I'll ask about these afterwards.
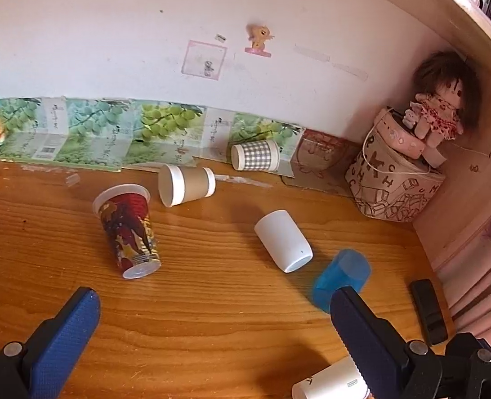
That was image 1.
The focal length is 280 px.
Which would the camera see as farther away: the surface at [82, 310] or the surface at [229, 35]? the surface at [229, 35]
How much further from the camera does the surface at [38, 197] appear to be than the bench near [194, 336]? approximately 6.8 cm
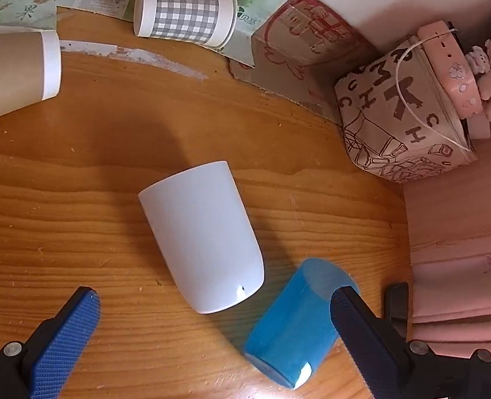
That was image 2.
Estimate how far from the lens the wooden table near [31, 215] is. approximately 14.5 cm
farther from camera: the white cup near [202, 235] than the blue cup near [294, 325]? nope
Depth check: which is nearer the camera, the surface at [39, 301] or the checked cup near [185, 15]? the surface at [39, 301]
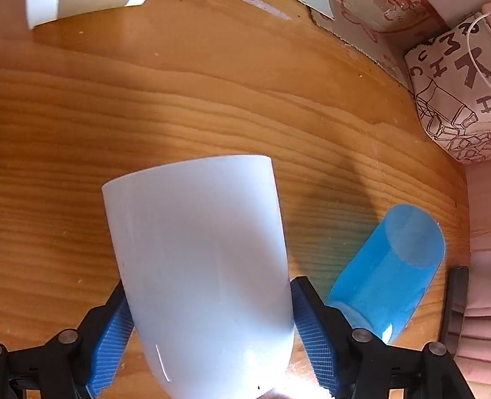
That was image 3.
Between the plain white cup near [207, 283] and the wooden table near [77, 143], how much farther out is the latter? approximately 5.7 cm
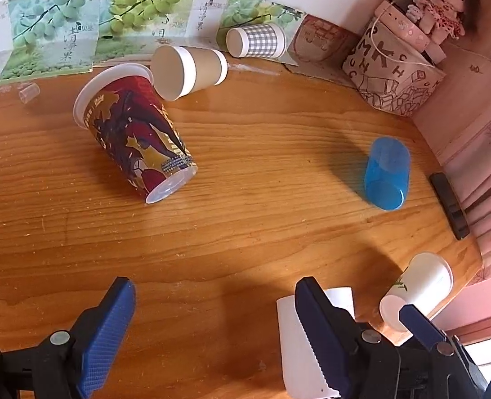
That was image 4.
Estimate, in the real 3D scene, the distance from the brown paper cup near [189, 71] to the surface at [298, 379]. approximately 32.1 cm
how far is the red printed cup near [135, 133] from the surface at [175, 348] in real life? approximately 17.5 cm
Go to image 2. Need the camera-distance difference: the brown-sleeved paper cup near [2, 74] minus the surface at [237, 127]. approximately -15.7 cm
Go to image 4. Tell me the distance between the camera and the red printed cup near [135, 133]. approximately 20.4 cm
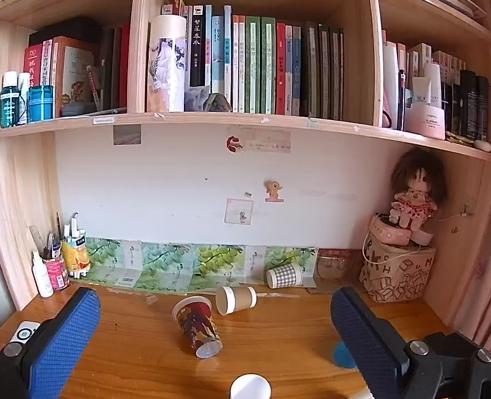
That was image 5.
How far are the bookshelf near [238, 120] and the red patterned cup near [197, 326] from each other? approximately 38.0 cm
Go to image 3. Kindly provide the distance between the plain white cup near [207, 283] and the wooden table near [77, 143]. approximately 11.6 cm
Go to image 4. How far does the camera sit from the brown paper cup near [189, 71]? approximately 28.6 cm
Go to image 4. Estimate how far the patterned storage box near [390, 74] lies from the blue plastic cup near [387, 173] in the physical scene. approximately 27.4 cm
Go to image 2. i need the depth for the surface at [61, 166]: approximately 16.3 cm
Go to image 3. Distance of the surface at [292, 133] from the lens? approximately 20.0 cm
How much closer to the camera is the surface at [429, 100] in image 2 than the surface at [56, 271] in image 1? 6.5 cm
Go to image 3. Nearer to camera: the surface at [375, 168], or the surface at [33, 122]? the surface at [33, 122]
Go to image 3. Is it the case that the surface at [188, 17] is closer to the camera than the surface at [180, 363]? nope
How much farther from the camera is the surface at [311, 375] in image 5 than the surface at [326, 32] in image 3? 19.7 cm
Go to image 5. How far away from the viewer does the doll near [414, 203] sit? approximately 64.8 cm
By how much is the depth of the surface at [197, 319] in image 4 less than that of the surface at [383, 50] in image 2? 10.7 cm
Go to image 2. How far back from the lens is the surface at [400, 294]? approximately 36.4 cm
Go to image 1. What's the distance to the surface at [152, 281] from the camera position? approximately 36.1 cm
